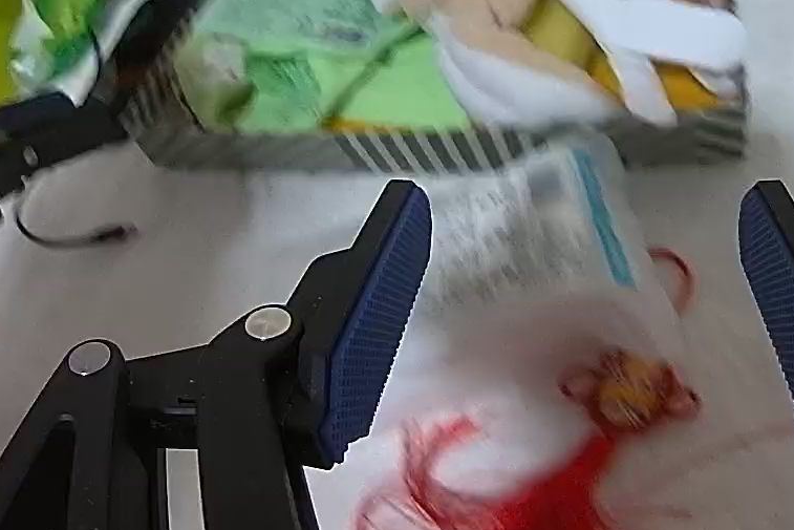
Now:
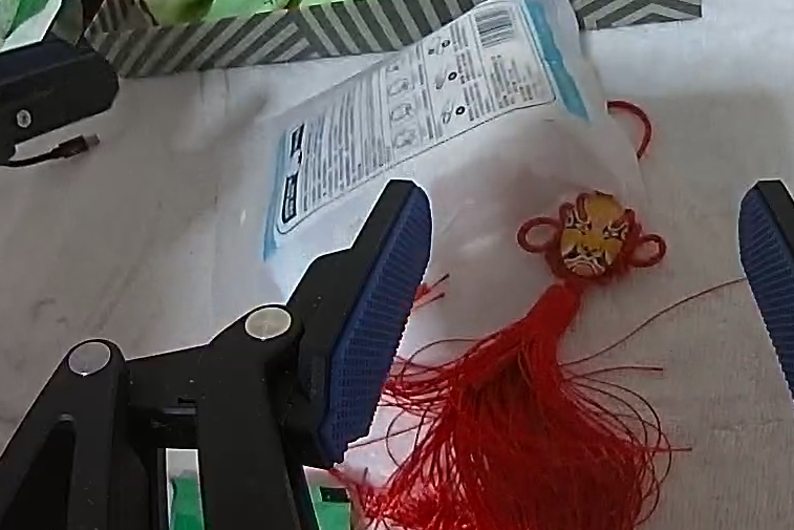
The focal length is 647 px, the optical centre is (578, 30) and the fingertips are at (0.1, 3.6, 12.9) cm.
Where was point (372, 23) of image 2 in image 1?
[419, 158]
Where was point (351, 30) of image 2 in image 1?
[397, 162]
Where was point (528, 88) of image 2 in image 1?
[576, 257]
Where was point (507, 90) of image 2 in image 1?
[555, 257]
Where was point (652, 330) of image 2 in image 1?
[683, 478]
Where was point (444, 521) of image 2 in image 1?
out of view
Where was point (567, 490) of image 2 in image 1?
out of view
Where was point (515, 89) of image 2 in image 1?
[564, 257]
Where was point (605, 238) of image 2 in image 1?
[643, 392]
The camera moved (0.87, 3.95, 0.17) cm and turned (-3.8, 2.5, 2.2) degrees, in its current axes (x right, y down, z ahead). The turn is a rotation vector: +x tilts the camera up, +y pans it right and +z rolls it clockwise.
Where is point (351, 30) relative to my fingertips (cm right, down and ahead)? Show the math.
In image 1: (397, 162)
Lens distortion: small
With the camera's turn undone = (397, 162) rotated by (3.8, -2.5, -2.2) degrees = (373, 127)
Disparity in y = 127 - 30 = 97 px
Pixels from centre = 127 - 30 = 97 px
Depth = (focal length * move down - pixels from centre * move ahead) / disparity = (647 * 3.95 - 97 * 0.17) / 97 = (2555.65 - 16.49) / 97 = 2539.16 / 97 = 26.2 cm
Right of the camera ~ -9.6 cm
Down from the camera ~ 0.0 cm
Offset = (right, down, depth) - fingertips = (-9.6, 0.0, 26.2) - (0.1, 3.6, 12.9) = (-9.7, -3.6, 13.3) cm
Is that point where the fingertips would close? no
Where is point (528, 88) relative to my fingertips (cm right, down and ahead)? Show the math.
In image 1: (576, 257)
Lens distortion: too large to triangulate
Depth ~ 19.3 cm
Right of the camera = (x - centre x) * depth / focal length = (528 - 578) * 19.3 / 647 = -1.5 cm
Down from the camera = (y - centre y) * depth / focal length = (88 - 30) * 19.3 / 647 = 1.7 cm
Offset = (right, down, depth) - fingertips = (-1.5, 1.7, 19.3) - (0.1, 3.6, 12.9) = (-1.6, -1.9, 6.4) cm
Is that point where the fingertips would close? no
